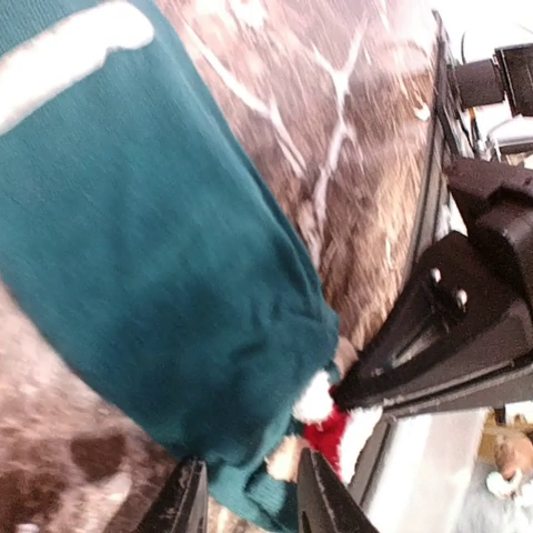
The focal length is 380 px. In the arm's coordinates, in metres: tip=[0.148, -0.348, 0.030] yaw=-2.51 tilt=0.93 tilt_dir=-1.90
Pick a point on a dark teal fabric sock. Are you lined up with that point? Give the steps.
Dark teal fabric sock: pixel (121, 211)
Going straight down, the gripper lands at: (213, 451)
Error right in the image: about -0.027 m
Error up in the image: about 0.065 m
Image right, in the arm's axes = (cos(yaw), sin(yaw)) = (cos(-2.51), sin(-2.51)) = (-0.807, -0.590)
Image up, in the arm's axes = (-sin(yaw), cos(yaw)) = (0.590, -0.807)
Move = error right * image right + error up * image up = -0.027 * (-0.807, -0.590) + 0.065 * (0.590, -0.807) = (0.060, -0.037) m
Goal = tip + move = (0.148, -0.348) + (0.060, -0.037) = (0.208, -0.385) m
Distance to move = sqrt(0.060^2 + (-0.037)^2) = 0.070 m
Lined up (within 0.02 m)? 0.070 >= 0.02, so no
